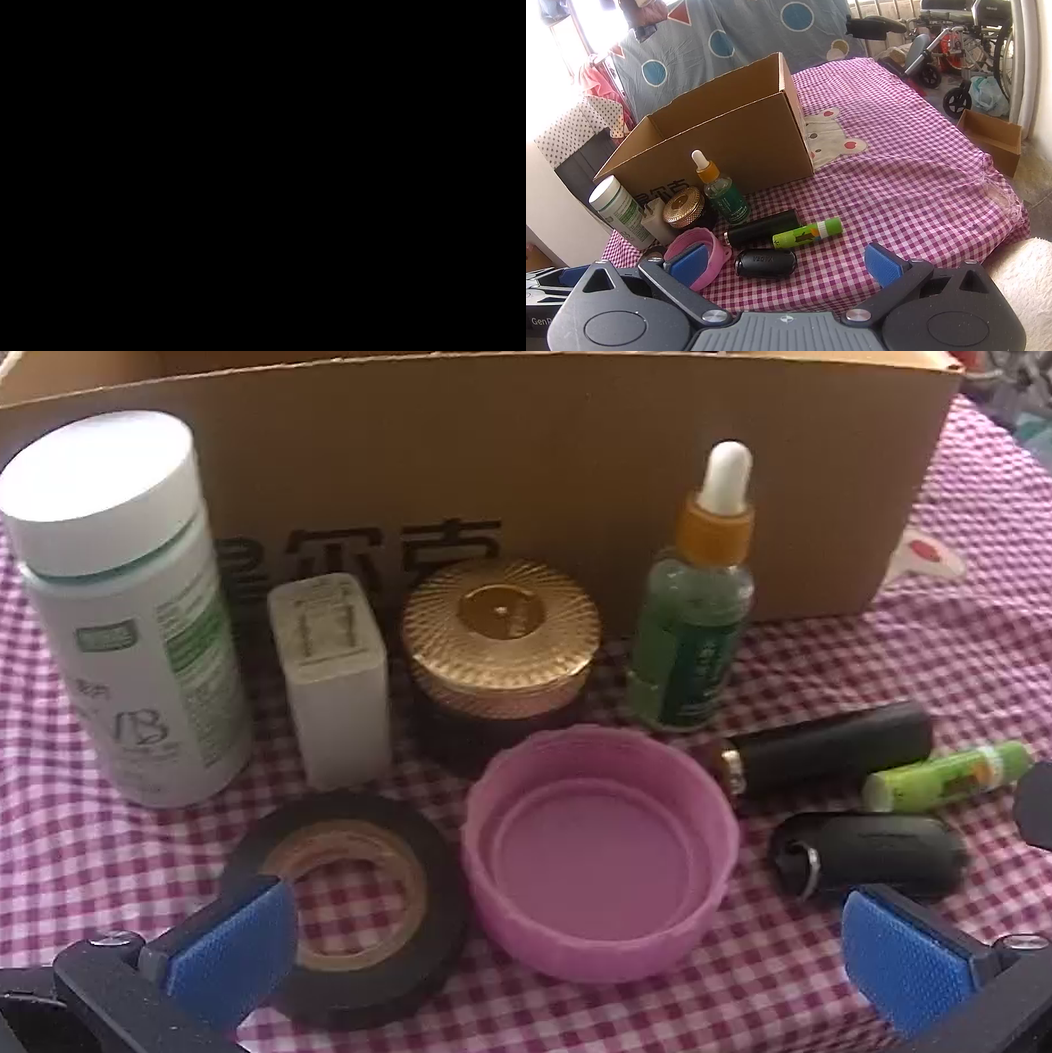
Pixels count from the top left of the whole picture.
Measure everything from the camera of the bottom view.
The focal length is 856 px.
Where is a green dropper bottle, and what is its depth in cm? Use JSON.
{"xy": [699, 610], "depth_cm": 23.6}
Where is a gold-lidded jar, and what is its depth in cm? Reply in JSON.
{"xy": [502, 644], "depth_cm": 22.9}
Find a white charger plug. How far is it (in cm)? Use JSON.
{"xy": [329, 678], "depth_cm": 21.3}
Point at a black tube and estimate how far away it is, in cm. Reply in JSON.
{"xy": [828, 749], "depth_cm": 24.7}
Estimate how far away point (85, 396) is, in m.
0.184
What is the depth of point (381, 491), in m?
0.231
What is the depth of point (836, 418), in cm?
24.6
